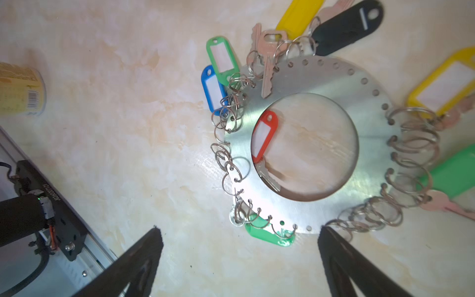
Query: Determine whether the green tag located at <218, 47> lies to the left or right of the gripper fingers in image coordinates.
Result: left
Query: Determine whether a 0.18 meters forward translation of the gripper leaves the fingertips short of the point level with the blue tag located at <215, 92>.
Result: nope
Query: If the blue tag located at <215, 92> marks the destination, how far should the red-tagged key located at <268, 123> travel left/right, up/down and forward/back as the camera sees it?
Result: 0.050 meters left; 0.030 meters up; 0.014 meters forward
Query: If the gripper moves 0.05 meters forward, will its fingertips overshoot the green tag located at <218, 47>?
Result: nope
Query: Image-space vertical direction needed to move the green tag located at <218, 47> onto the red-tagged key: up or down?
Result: down
